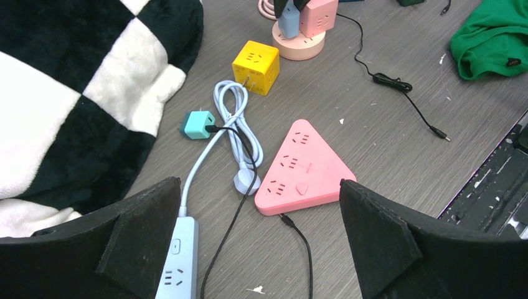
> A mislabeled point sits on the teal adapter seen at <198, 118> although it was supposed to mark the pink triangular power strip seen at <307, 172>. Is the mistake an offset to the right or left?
Left
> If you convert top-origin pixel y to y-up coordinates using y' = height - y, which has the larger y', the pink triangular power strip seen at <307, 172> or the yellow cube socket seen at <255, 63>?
The yellow cube socket
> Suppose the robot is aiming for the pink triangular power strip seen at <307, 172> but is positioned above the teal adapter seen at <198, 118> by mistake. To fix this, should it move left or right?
Right
